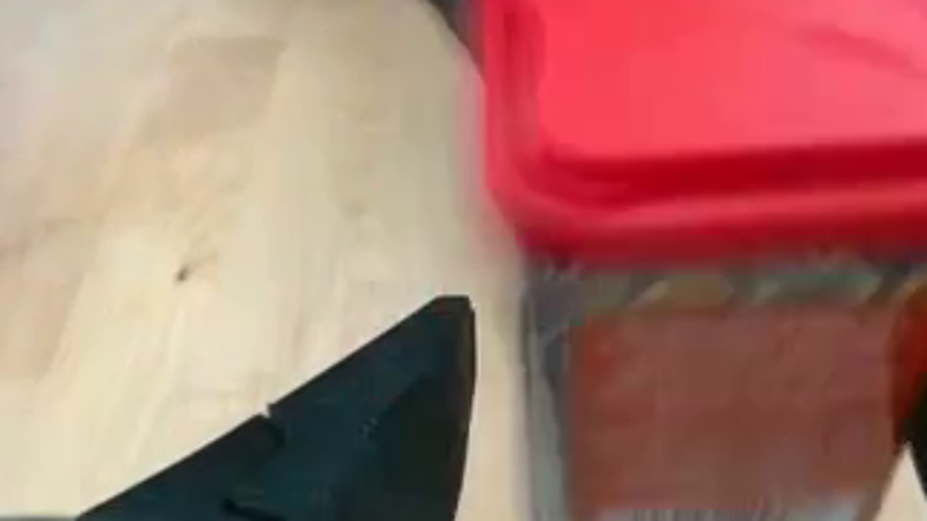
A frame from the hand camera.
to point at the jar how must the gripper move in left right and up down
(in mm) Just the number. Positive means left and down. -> (0, -29)
